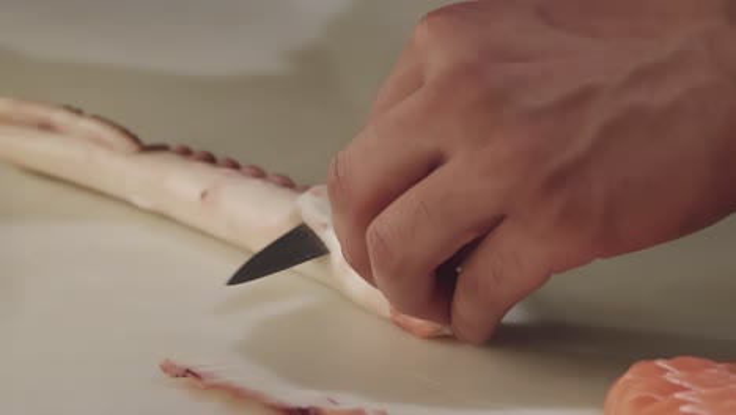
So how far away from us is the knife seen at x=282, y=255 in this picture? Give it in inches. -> 31.6
